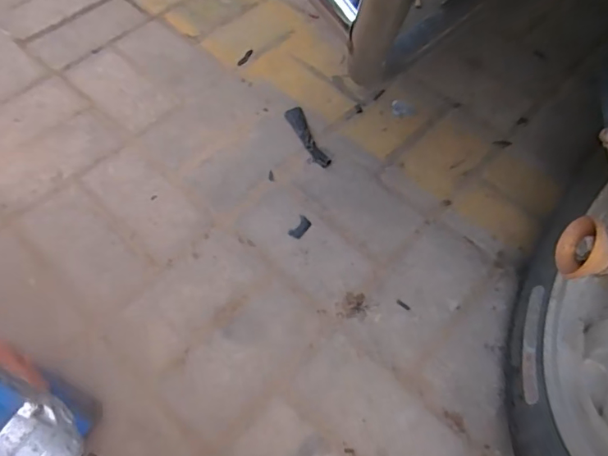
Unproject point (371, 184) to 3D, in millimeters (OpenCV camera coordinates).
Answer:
(94, -60, 673)

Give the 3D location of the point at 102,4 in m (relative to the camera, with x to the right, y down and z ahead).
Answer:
(-0.358, -0.398, 0.853)

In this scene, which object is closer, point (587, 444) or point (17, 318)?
point (587, 444)

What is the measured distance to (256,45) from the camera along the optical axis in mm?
803

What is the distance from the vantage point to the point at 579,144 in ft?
2.356

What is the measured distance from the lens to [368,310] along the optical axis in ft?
1.904

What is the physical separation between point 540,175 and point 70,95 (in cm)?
71.1

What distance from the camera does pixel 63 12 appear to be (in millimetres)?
837

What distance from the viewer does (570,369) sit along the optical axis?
0.460m

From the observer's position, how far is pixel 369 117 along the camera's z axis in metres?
0.732

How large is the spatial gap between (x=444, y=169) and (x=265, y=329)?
1.119ft

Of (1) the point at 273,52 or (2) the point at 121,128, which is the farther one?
(1) the point at 273,52

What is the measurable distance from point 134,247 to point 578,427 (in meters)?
0.513

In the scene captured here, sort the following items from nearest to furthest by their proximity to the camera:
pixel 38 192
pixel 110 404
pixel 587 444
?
pixel 587 444
pixel 110 404
pixel 38 192

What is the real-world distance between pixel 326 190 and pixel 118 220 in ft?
0.916

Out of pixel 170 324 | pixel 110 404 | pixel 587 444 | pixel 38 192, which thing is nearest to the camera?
pixel 587 444

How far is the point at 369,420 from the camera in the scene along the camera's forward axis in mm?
515

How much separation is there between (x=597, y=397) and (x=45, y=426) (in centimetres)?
44.2

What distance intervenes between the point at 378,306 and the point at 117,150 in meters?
0.428

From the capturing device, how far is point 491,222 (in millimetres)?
641

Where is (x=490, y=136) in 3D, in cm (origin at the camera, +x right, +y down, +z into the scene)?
(27.8, -13.7, 72.0)

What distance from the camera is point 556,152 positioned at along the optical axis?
2.338ft

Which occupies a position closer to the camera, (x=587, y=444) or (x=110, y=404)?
(x=587, y=444)
